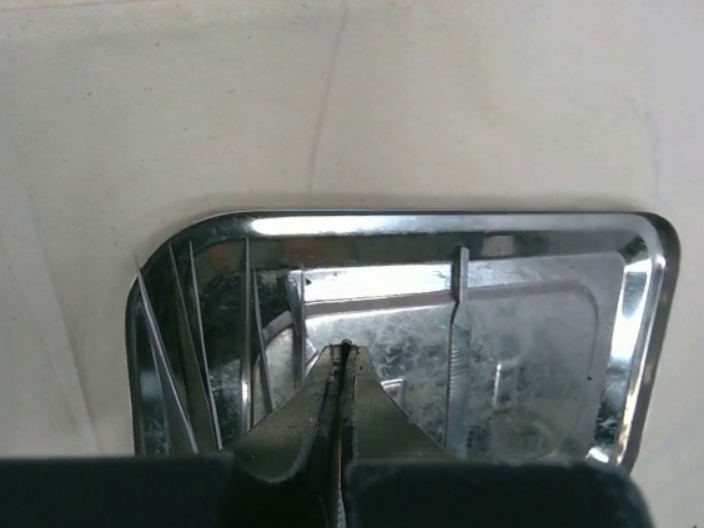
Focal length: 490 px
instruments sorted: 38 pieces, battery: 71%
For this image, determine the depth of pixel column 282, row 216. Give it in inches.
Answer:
approximately 6.3 inches
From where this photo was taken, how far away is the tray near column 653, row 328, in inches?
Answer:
approximately 9.8 inches
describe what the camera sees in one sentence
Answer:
A shiny metal tray with several slim metal tools in it sits on a pale cream surface, with dark gripper jaws in the foreground.
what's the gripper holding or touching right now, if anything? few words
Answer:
Nothing that I can see
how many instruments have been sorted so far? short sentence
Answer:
38 pieces have been sorted so far.
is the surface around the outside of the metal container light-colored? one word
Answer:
Yes
